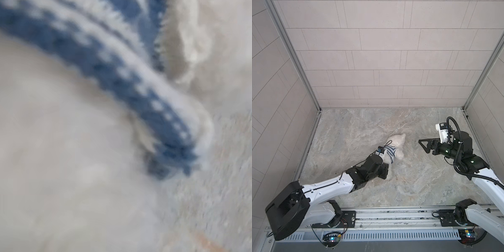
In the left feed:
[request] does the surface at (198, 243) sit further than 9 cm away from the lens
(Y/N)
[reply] Y
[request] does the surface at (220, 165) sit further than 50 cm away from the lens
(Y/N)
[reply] N
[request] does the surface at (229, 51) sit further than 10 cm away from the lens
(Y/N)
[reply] N
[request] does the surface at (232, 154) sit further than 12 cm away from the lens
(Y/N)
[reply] Y
